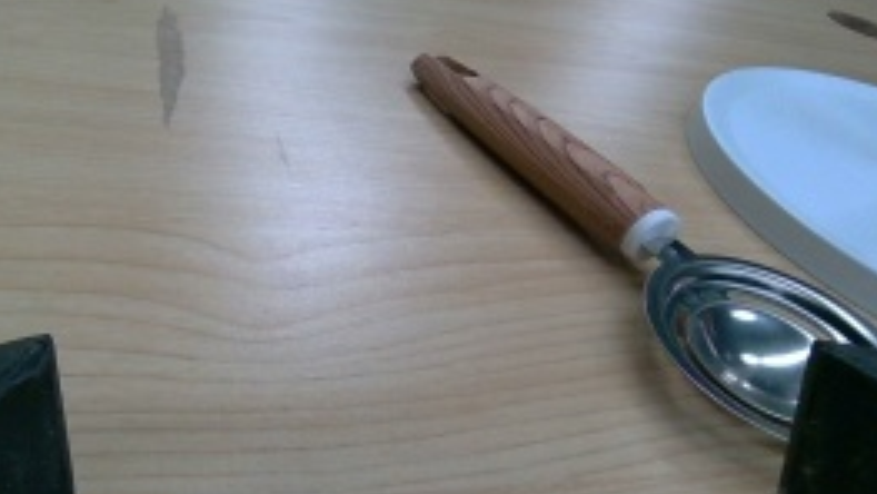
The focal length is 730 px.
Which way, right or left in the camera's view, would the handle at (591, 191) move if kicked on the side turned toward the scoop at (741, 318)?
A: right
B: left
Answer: B
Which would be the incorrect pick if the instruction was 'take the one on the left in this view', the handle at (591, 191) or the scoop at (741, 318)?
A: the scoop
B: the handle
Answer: A
